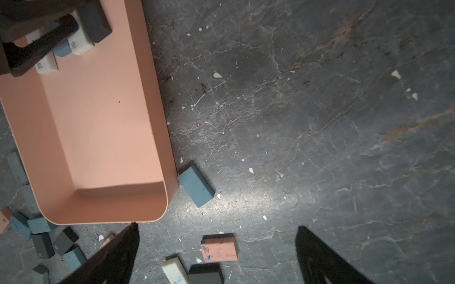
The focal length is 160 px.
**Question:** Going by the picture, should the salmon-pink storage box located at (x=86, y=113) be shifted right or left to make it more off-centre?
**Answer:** left

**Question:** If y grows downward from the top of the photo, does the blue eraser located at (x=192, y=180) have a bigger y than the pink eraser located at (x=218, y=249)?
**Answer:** no

